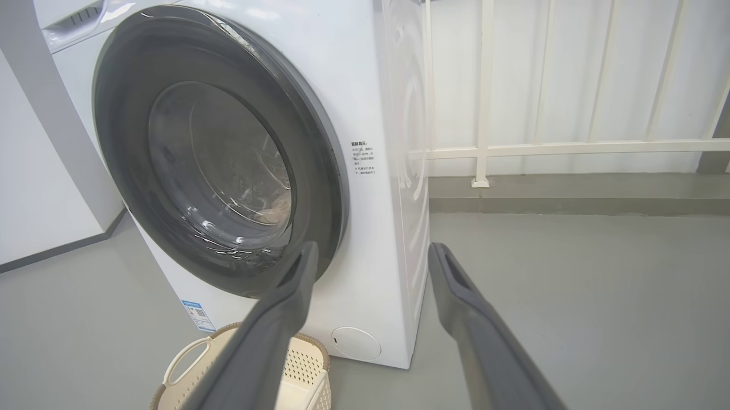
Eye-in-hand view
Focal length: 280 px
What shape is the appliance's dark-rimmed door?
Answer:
Round
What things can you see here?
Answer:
I can see a white washing machine, a cream basket, a white railing, a grey floor and two dark gripper jaws.
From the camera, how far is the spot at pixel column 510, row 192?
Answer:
About 1.133 meters
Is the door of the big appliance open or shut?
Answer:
The door of the appliance is shut.
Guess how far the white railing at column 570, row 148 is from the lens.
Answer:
About 1.090 meters
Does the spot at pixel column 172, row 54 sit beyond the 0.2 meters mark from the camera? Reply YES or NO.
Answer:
YES
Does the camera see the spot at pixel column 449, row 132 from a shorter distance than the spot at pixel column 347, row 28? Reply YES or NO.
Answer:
NO
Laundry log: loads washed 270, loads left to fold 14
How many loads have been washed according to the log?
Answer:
270 loads
